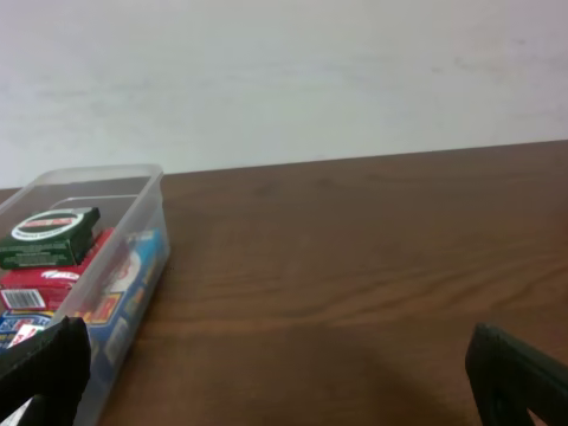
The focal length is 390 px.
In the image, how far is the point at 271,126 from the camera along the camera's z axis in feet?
1.91

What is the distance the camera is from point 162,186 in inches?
22.74

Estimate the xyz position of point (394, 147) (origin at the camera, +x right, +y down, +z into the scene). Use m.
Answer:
(0.177, -0.105, 0.615)

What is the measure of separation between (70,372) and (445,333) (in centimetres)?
29.4

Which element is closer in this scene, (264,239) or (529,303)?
(529,303)

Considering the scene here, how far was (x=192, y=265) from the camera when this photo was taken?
408mm

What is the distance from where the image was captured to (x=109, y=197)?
1.299 ft

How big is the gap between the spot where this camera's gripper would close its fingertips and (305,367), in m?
0.21

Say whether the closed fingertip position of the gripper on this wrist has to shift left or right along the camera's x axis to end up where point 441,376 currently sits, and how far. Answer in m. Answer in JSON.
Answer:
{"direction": "right", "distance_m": 0.116}

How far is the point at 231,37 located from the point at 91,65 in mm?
198

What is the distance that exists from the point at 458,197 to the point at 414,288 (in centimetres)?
19.5

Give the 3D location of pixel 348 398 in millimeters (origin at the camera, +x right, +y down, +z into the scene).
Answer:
(45, 129, 269)

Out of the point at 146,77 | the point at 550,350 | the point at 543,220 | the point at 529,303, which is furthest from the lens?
the point at 146,77

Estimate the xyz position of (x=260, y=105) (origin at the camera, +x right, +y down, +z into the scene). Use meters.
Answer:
(-0.034, -0.158, 0.567)

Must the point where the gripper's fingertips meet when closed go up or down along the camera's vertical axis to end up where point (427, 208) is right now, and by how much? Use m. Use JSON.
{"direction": "up", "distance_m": 0.040}

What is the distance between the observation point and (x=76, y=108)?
1.799 feet

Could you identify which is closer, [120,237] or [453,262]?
[120,237]

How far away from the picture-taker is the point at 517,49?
21.87 inches

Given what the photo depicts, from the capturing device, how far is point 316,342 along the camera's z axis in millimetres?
312

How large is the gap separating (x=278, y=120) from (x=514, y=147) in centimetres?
38.6

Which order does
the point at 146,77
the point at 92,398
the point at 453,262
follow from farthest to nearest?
the point at 146,77 > the point at 453,262 > the point at 92,398

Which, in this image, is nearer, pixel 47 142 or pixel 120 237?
pixel 120 237

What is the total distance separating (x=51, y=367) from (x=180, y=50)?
1.702ft

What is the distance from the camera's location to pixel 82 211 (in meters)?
0.34

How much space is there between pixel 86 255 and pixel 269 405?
19.0 cm

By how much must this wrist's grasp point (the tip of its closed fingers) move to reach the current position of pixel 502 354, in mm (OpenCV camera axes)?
(49, -4, -12)

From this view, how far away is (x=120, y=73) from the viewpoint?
1.738 ft
